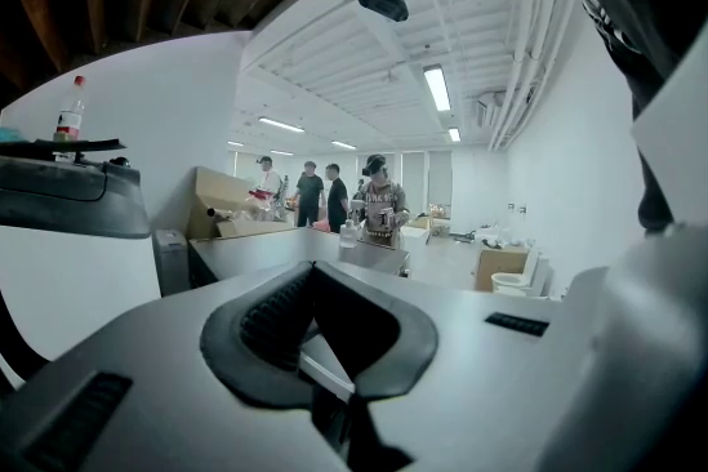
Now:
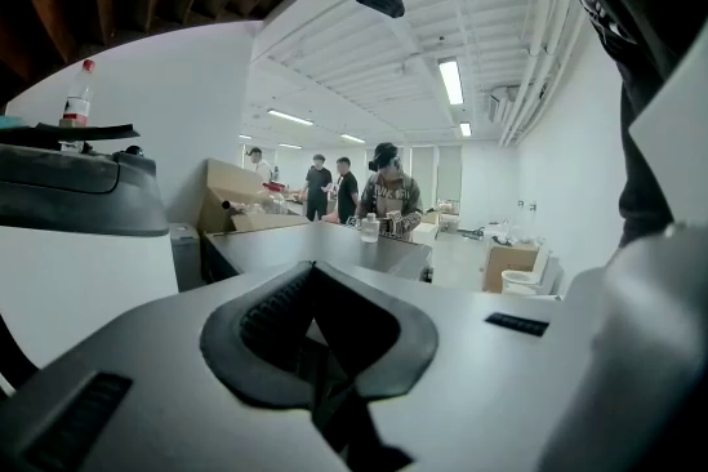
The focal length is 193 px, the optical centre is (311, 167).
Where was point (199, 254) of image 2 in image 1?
[186, 260]
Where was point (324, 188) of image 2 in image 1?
[315, 195]
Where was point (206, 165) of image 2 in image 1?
[195, 173]
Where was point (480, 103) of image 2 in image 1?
[468, 109]
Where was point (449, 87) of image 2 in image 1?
[435, 93]
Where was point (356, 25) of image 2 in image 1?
[343, 34]
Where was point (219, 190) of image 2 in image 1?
[207, 197]
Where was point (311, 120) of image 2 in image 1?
[302, 127]
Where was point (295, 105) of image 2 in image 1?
[286, 112]
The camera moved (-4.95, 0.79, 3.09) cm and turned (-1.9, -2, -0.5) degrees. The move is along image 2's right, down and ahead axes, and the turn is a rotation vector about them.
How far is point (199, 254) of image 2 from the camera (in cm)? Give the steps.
Same point in image 1: (186, 260)
Lens distortion: too large to triangulate
Estimated depth ~ 96.3 cm
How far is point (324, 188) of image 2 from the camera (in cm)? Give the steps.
Same point in image 1: (315, 195)
Lens distortion: small
Corrected for the turn = (315, 195) rotated by (1.9, 2, 0.5) degrees = (322, 189)
Disparity in x = 322 - 324 = -2 px, too small to triangulate
Estimated depth ~ 407.5 cm
